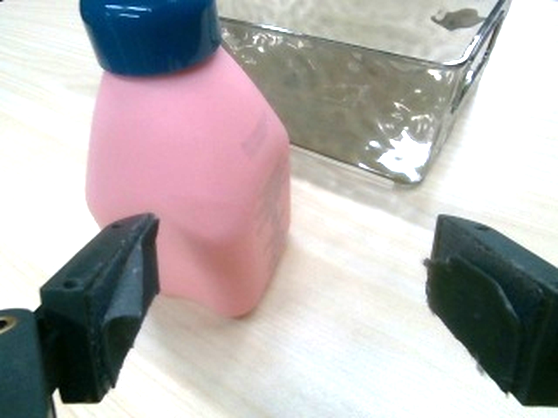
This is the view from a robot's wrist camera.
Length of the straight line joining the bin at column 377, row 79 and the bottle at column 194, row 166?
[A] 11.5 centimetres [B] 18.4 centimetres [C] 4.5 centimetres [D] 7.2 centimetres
[A] 11.5 centimetres

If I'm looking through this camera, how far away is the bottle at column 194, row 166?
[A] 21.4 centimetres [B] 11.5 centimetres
[B] 11.5 centimetres

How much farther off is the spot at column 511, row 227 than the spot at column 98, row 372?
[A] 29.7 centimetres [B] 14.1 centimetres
[B] 14.1 centimetres

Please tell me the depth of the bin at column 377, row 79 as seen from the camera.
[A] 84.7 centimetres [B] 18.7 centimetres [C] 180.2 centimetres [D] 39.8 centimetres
[B] 18.7 centimetres

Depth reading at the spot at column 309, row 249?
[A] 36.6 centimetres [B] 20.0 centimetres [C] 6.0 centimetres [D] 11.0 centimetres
[B] 20.0 centimetres

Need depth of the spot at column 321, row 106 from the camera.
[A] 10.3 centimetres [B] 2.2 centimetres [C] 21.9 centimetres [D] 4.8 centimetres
[C] 21.9 centimetres

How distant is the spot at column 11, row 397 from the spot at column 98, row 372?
2.1 centimetres

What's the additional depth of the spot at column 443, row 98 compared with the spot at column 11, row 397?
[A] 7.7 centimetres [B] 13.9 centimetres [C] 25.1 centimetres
[B] 13.9 centimetres

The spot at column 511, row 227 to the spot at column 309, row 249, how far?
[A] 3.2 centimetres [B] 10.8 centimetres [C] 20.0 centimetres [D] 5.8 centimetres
[B] 10.8 centimetres

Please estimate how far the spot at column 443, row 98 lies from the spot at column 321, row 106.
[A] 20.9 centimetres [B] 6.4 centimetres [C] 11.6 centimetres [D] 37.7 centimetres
[B] 6.4 centimetres

